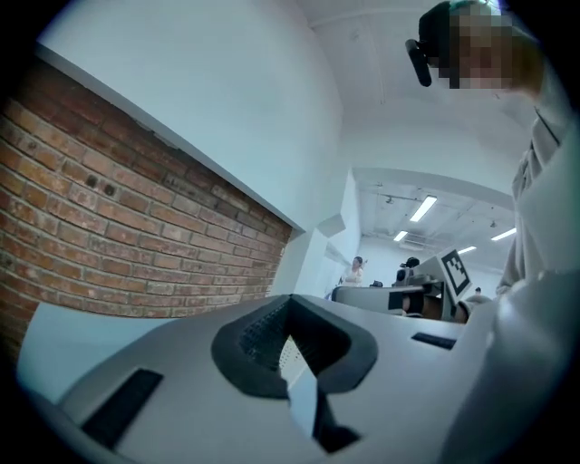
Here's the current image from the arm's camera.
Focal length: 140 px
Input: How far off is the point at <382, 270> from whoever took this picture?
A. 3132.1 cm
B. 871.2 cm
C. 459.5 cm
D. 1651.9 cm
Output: C.
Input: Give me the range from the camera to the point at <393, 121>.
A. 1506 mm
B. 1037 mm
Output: B.
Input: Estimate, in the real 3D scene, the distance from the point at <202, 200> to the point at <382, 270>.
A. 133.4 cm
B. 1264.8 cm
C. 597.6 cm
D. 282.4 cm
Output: C.
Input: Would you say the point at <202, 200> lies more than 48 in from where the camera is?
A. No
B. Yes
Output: A.
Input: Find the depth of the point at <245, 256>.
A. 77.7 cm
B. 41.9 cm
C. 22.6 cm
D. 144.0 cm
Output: A.
